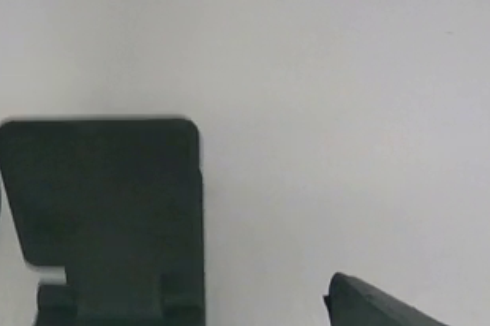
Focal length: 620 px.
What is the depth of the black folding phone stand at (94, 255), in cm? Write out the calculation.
Real size ≈ 6.8 cm
Edge pixels: (24, 257), (202, 253)
Size in pixels = √((202 − 24)² + (257 − 253)²) = 178 px
Distance = focal length × real size / size in pixels = 620 × 6.8 / 178 = 23.7 cm
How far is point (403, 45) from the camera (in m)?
0.33
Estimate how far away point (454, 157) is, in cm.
31.4
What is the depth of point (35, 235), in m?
0.23
